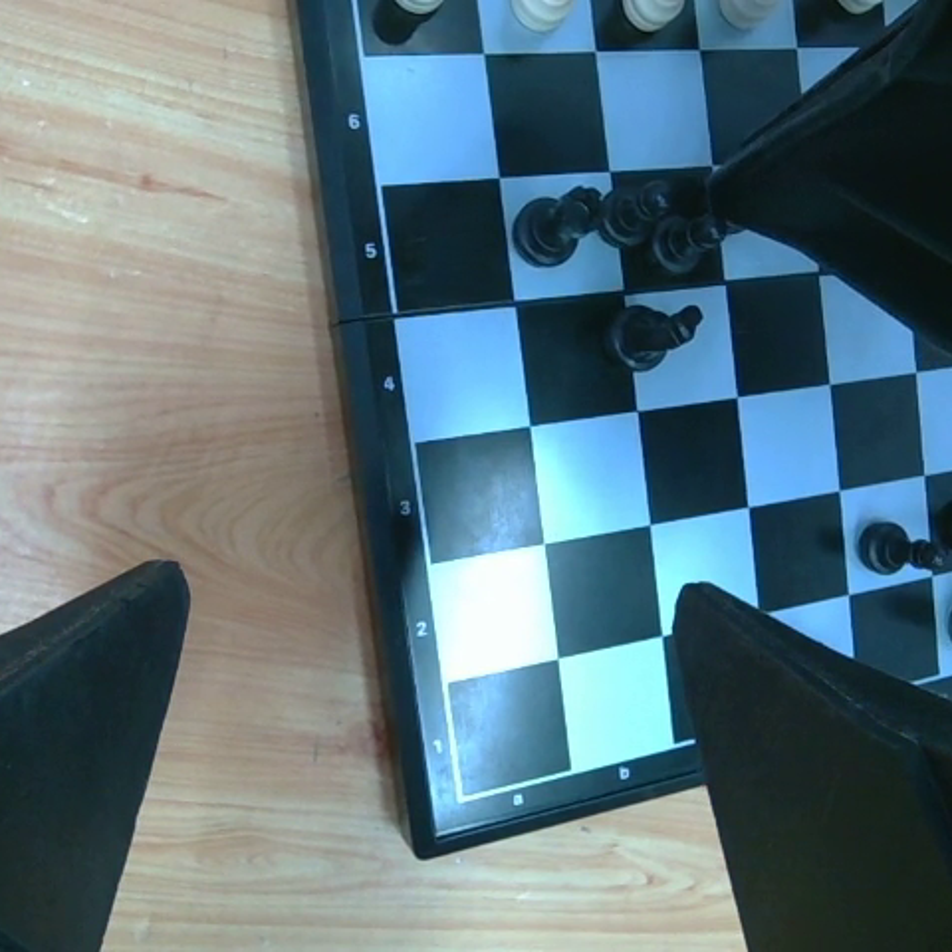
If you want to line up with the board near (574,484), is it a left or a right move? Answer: Pretty sure it's right.
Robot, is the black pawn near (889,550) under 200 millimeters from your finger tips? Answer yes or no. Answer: yes
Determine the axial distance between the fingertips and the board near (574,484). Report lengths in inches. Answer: About 2.6 inches along the axis.
